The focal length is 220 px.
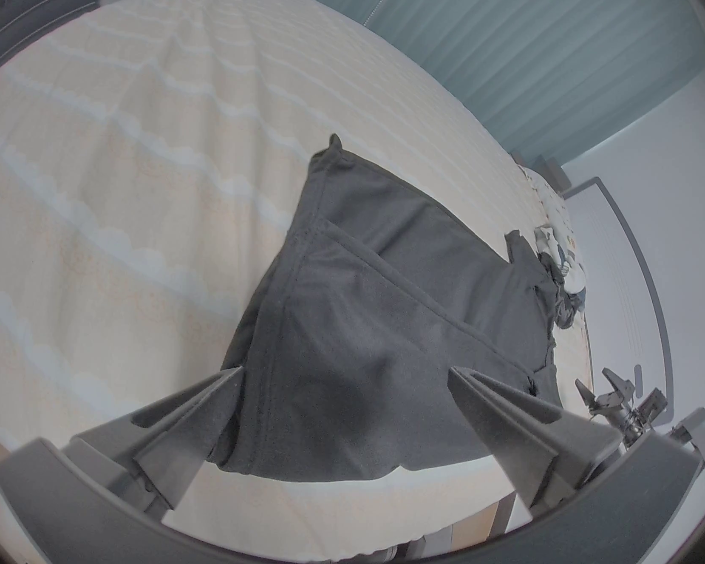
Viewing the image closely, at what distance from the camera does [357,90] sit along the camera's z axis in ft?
0.916

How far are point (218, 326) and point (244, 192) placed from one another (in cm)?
9.2

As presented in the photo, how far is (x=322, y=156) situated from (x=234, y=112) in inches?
3.62

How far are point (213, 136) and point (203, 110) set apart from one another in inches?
1.44

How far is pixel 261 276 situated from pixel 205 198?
0.066m

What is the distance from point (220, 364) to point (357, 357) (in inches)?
3.36

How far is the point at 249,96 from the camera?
0.527 feet

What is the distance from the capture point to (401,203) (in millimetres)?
220

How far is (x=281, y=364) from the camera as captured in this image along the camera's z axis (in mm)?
120

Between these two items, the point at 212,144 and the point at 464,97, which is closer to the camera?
the point at 212,144

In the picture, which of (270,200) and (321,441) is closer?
(321,441)

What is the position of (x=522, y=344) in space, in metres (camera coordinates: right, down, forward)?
(0.279, 0.108, 0.307)

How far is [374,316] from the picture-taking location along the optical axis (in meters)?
0.164

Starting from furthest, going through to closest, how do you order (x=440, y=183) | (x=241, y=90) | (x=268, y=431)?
(x=440, y=183) → (x=241, y=90) → (x=268, y=431)

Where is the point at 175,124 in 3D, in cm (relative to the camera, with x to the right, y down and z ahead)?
(-14.0, -12.2, 11.7)

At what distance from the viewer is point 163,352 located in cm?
9.0

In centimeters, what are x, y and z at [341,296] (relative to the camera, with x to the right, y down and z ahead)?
(-0.8, 1.0, 15.3)

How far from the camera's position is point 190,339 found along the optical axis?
3.91 inches

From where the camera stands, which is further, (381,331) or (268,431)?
(381,331)

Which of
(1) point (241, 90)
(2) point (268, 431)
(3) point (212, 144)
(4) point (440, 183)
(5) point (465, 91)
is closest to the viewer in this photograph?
(2) point (268, 431)

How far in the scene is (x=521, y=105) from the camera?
958 millimetres

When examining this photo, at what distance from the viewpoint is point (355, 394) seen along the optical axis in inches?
5.46

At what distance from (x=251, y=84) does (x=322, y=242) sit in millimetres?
197
